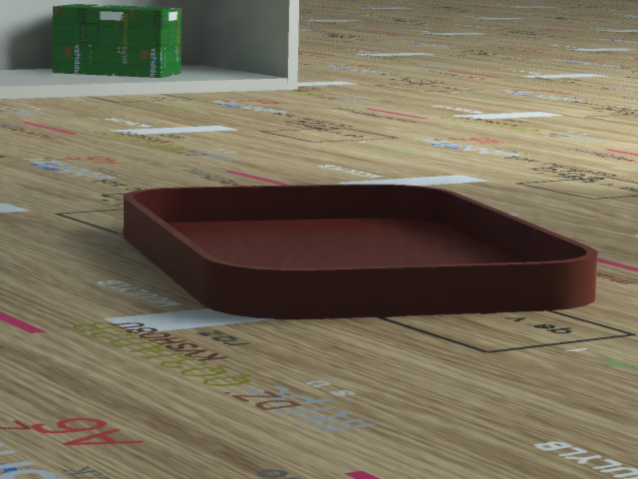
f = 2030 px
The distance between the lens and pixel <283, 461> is 742 millimetres.
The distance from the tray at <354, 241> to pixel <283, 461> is 482 millimetres.
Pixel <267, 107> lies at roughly 2056 millimetres from the camera.
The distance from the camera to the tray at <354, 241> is 1216 millimetres.
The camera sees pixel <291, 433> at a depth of 781 millimetres.
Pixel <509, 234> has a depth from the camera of 1181 millimetres.
